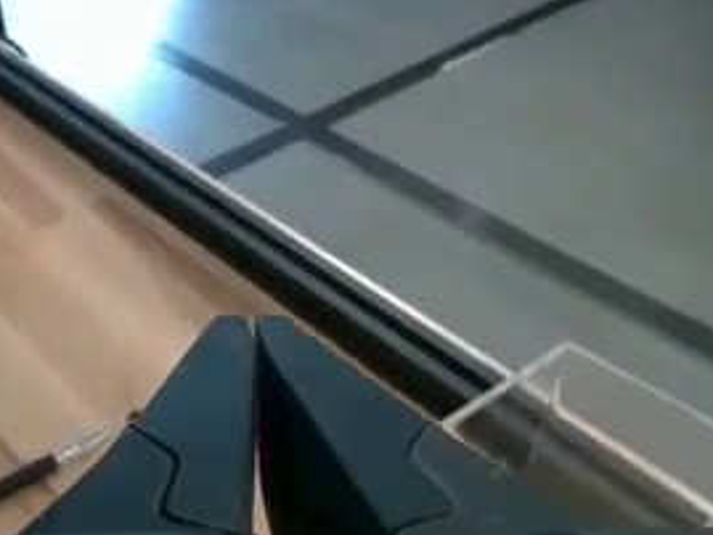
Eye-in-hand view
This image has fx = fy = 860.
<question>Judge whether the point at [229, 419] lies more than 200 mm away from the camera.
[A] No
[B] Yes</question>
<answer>[A] No</answer>
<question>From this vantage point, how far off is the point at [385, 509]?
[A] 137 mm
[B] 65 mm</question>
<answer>[B] 65 mm</answer>
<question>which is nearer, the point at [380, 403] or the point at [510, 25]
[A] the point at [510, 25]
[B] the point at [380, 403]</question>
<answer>[B] the point at [380, 403]</answer>
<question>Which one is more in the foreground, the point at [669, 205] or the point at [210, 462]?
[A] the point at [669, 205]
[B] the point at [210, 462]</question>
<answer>[B] the point at [210, 462]</answer>
